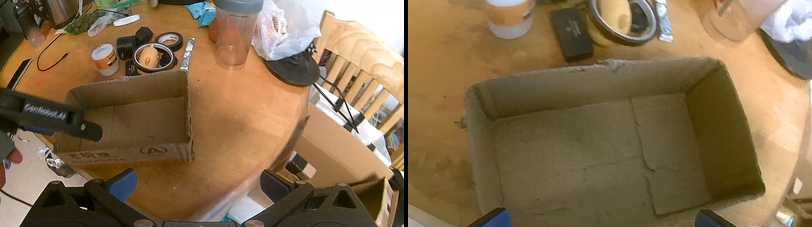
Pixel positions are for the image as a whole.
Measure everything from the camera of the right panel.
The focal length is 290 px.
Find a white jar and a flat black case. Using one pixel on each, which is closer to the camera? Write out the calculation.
White jar: pixel (509, 2), depth ≈ 24.8 cm
Flat black case: pixel (571, 34), depth ≈ 30.0 cm
Depths: 24.8 < 30.0
Closer: white jar
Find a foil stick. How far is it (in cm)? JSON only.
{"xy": [663, 9], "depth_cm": 35.0}
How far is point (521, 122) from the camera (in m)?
0.271
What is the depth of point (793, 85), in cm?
38.3
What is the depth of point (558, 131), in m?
0.277
